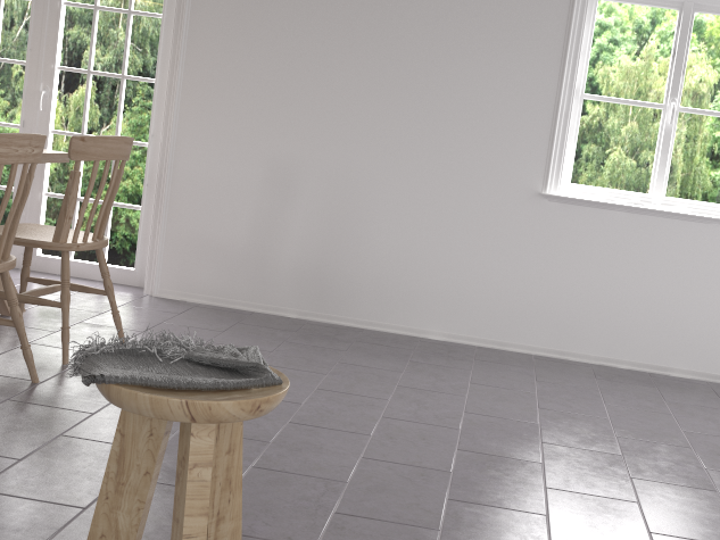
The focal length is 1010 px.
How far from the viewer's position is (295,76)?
5.36 m

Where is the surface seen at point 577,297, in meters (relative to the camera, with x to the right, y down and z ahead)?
(1.15, 0.14, 5.27)

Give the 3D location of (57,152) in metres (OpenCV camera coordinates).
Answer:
(-1.45, -0.56, 4.93)

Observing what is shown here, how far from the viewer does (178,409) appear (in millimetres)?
2092

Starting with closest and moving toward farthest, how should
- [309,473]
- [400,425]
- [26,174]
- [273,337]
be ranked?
[309,473]
[26,174]
[400,425]
[273,337]

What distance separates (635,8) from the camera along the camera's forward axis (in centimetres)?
525

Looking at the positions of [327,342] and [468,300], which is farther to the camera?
[468,300]

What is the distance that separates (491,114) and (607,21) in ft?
2.68

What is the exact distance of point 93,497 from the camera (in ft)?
9.07

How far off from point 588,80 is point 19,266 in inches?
133

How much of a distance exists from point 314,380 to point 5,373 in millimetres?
1198

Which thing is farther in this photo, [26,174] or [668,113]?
[668,113]

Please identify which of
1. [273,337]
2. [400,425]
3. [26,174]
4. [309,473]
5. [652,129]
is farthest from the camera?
[652,129]

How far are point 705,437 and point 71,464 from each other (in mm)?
2527

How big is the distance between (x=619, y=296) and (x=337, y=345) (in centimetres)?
151

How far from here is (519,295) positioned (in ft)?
17.4

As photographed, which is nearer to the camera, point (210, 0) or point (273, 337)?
point (273, 337)

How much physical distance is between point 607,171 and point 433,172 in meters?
0.95

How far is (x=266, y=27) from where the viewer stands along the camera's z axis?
5.35 metres

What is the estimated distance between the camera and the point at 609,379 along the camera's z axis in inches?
196

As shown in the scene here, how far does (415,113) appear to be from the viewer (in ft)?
17.3

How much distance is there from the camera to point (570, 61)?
16.8 feet

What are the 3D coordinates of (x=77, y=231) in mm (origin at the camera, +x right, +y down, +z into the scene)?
(-1123, -156, 4109)
